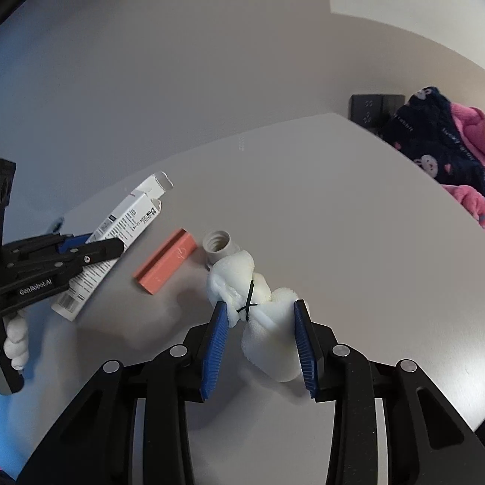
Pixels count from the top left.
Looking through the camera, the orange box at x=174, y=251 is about 20 cm away.
